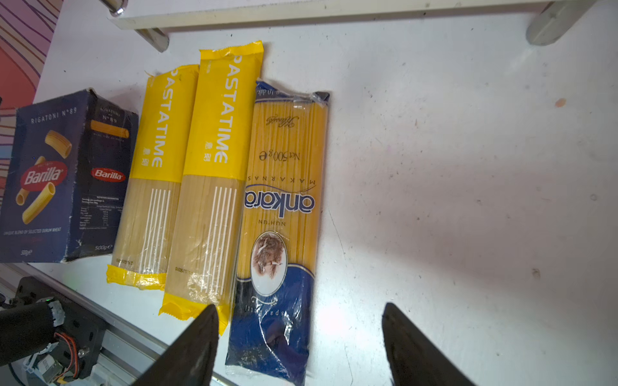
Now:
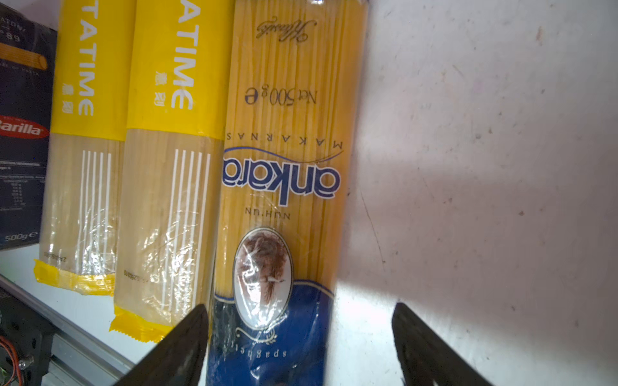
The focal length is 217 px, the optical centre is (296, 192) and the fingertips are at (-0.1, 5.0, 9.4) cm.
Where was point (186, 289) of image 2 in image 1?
[217, 277]
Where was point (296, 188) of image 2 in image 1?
[288, 207]
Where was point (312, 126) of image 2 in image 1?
[297, 172]
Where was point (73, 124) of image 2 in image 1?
[148, 172]
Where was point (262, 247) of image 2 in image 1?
[269, 243]
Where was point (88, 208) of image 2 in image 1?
[152, 227]
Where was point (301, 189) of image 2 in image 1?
[292, 207]
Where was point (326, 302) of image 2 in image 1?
[309, 278]
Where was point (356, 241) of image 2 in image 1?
[327, 240]
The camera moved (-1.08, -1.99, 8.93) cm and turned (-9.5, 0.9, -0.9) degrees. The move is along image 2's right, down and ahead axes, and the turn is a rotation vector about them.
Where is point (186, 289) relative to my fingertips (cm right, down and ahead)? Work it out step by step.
In image 1: (217, 277)
Lens distortion: small
Without the rotation = (217, 277) rotated by (9.5, -0.9, 0.9) degrees = (216, 237)
Disparity in y = 237 - 289 = -52 px
Pixels from centre = 237 - 192 = 45 px
Depth = (focal length * move down - pixels from centre * move ahead) / disparity = (217 * (-1.99) - 45 * 8.93) / (-52) = (-431.83 - 401.85) / (-52) = -833.68 / (-52) = 16.0 cm
Right of the camera ≈ -8.1 cm
Down from the camera ≈ 6.7 cm
From the fingertips = (right, down, depth) - fingertips = (-8.1, 6.7, 16.0) - (-0.1, 5.0, 9.4) = (-8.0, 1.7, 6.6) cm
Between the fingers? no
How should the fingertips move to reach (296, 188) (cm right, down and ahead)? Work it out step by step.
In image 1: (288, 207)
Lens distortion: small, but non-square pixels can throw off triangulation
Depth by eye ≈ 12.7 cm
Right of the camera = (x - centre x) * depth / focal length = (296 - 296) * 12.7 / 217 = 0.0 cm
Down from the camera = (y - centre y) * depth / focal length = (188 - 192) * 12.7 / 217 = -0.2 cm
From the fingertips = (right, down, depth) - fingertips = (0.0, -0.2, 12.7) - (-0.1, 5.0, 9.4) = (0.1, -5.2, 3.3) cm
Between the fingers? no
